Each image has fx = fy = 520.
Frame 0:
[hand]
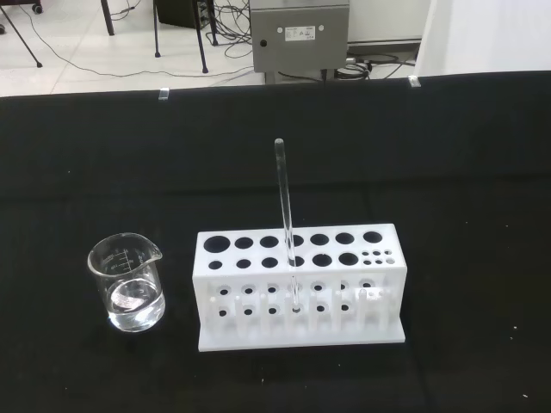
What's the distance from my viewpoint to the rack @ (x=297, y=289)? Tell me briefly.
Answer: Approximately 0.575 m.
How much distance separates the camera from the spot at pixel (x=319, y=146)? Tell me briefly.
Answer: The camera is 0.890 m from the spot at pixel (x=319, y=146).
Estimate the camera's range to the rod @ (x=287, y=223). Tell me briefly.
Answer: About 0.527 m from the camera.
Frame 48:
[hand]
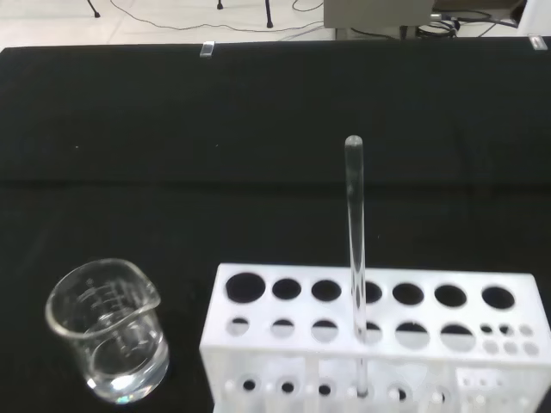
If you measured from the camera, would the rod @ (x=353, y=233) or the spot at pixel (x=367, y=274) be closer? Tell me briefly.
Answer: Closer: the rod @ (x=353, y=233)
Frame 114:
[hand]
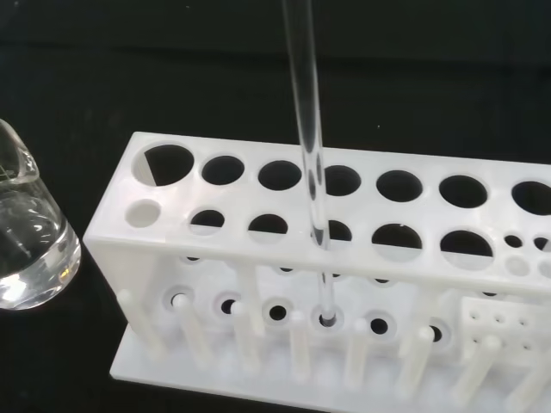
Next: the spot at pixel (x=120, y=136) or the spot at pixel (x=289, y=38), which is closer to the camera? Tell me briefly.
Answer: The nearer one is the spot at pixel (x=289, y=38).
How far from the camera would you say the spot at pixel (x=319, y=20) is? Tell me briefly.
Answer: The depth is 0.488 m.
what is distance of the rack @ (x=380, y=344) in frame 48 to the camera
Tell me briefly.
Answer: About 0.340 m from the camera.
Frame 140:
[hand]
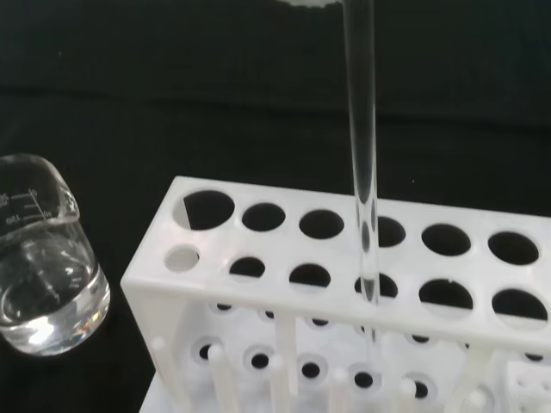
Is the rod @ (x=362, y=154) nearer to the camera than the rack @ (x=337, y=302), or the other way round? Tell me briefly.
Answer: the rod
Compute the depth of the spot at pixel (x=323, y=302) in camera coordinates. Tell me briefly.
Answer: Around 0.218 m.
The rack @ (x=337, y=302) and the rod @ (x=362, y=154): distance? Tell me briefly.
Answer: Close to 0.074 m.
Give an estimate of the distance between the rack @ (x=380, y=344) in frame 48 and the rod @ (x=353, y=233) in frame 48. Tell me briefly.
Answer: Just about 0.098 m.
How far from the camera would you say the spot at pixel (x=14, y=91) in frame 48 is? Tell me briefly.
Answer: I'd estimate 0.780 m.
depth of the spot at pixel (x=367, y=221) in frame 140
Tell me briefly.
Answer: It's 0.191 m away.
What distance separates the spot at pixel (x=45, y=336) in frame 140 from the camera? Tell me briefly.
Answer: About 0.293 m.
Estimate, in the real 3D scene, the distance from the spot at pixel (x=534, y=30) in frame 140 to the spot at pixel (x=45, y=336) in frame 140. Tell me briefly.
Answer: approx 0.523 m
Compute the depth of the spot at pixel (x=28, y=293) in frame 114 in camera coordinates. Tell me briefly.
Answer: Around 0.304 m.
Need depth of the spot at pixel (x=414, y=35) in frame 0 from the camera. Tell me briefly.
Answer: Roughly 2.750 m from the viewpoint.
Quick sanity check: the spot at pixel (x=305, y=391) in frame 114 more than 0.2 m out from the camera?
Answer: Yes.
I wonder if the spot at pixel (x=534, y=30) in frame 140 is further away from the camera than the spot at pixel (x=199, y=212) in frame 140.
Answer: Yes.
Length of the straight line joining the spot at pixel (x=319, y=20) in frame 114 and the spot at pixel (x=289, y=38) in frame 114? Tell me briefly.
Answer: Close to 0.359 m.
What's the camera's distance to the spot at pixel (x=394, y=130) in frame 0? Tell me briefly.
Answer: Approximately 0.917 m.
